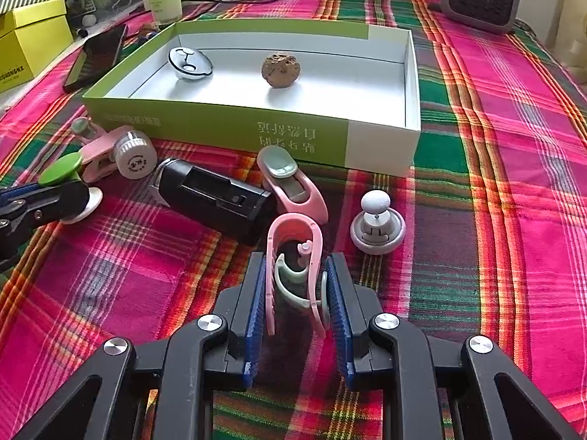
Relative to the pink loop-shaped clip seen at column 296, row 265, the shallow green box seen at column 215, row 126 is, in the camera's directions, 4.8 centimeters left, 6.6 centimeters up and 6.7 centimeters forward.
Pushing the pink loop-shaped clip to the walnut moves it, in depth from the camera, farther
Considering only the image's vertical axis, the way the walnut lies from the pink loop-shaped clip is up.
